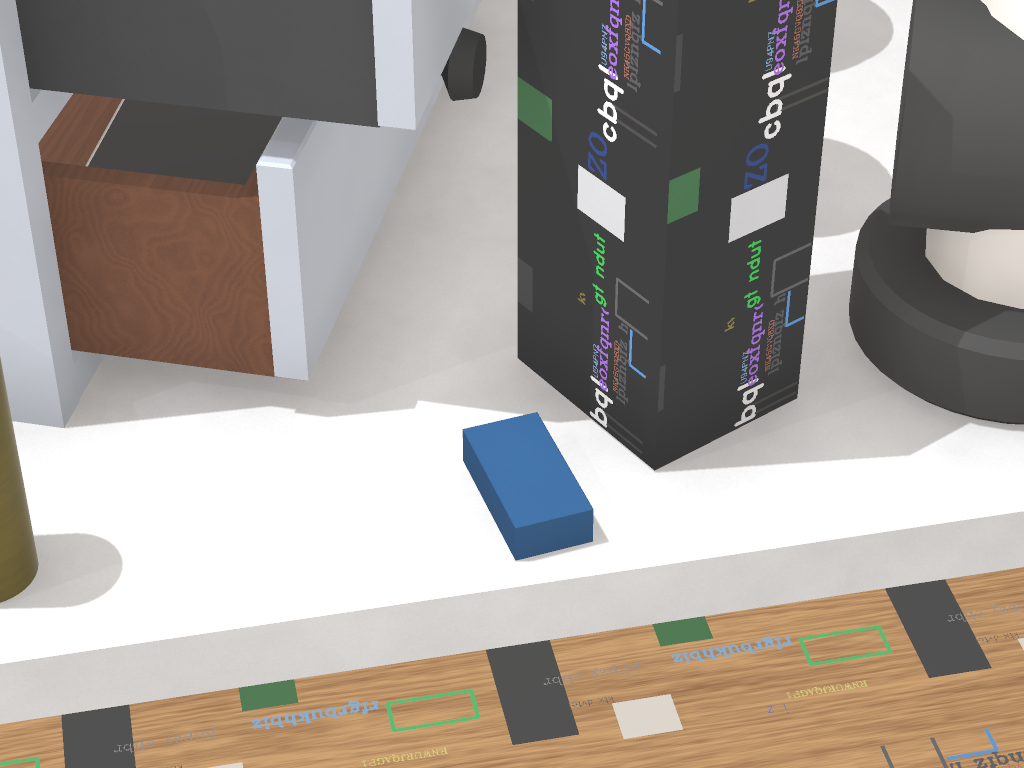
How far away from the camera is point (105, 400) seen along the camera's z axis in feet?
2.535

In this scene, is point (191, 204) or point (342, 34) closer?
point (342, 34)

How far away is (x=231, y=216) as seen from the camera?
72.0 centimetres

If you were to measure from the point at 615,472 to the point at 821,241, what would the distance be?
6.24 inches

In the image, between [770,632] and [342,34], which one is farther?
[770,632]

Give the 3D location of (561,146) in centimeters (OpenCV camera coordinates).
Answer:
(1.6, -7.6, 71.2)

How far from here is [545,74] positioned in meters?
0.703

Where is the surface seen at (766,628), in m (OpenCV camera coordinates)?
(0.181, 0.174, 1.572)

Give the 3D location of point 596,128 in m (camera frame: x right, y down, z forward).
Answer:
(0.026, -0.080, 0.691)

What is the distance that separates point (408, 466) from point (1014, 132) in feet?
0.742

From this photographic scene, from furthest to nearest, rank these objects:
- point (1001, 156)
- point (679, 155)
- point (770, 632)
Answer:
1. point (770, 632)
2. point (1001, 156)
3. point (679, 155)

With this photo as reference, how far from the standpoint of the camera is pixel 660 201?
2.222 feet

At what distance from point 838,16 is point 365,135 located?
0.287 m

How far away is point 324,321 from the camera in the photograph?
76.5cm

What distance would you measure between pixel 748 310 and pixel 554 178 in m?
0.077

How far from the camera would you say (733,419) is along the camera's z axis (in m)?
0.754

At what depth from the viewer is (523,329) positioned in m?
0.778

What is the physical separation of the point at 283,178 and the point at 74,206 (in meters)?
0.077

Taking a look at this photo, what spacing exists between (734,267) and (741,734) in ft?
2.734

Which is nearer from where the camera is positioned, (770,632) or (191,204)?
(191,204)

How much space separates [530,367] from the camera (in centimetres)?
78.4

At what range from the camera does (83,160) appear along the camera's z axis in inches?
33.85

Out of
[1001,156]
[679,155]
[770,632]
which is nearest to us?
[679,155]
